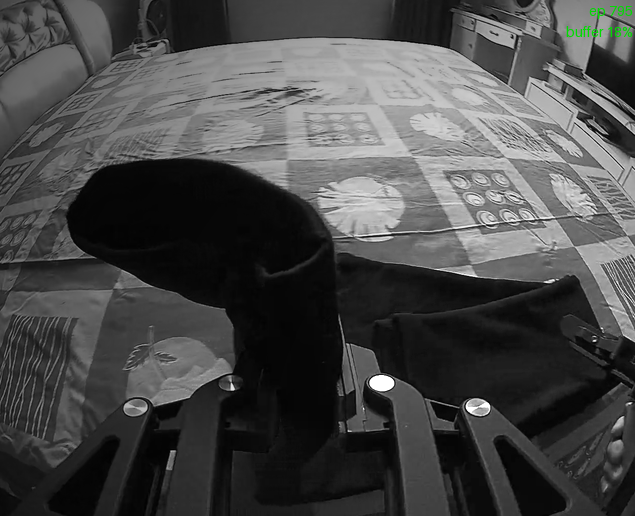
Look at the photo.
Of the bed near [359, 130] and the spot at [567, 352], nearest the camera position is the spot at [567, 352].
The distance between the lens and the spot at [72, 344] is 27.0 centimetres.
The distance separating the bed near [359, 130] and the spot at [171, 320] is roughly 48.9 centimetres.
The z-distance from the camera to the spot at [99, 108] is 76.0 centimetres.
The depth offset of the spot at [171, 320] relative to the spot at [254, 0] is -181.4 centimetres.
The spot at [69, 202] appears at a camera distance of 44.1 centimetres.
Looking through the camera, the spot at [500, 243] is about 39.0 centimetres away.
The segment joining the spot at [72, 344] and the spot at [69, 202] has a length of 32.1 centimetres.
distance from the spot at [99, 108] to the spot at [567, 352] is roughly 127.2 centimetres
